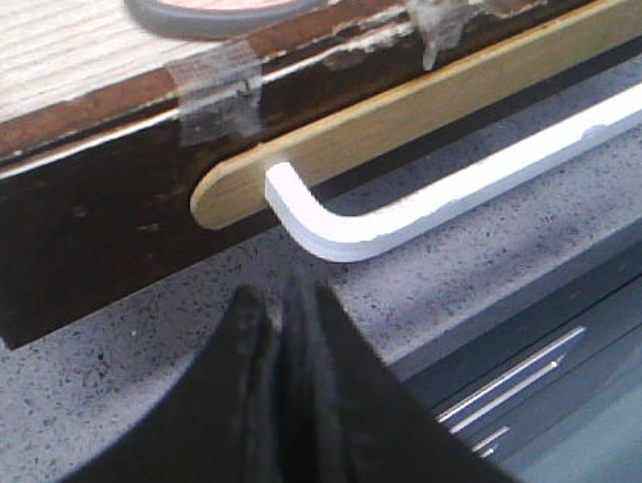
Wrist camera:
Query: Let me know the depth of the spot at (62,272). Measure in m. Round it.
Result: 0.18 m
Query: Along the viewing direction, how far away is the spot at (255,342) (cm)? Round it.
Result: 10 cm
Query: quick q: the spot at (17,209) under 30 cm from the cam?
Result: Yes
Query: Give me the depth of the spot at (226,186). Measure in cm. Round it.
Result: 18 cm
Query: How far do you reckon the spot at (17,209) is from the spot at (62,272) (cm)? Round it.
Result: 3 cm
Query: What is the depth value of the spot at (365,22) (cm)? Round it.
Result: 17 cm
